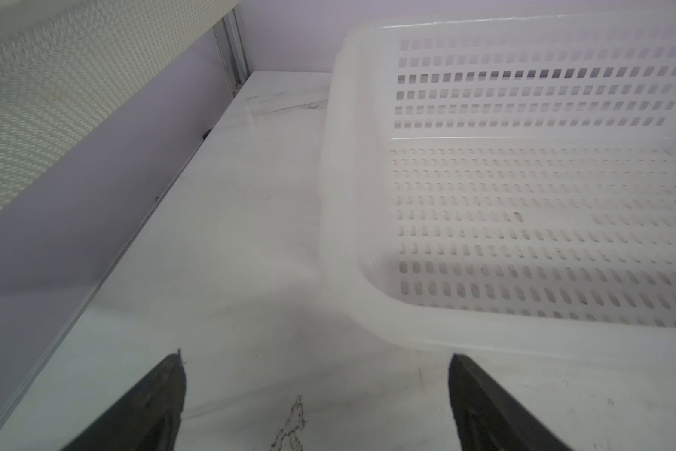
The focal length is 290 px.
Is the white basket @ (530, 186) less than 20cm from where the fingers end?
no

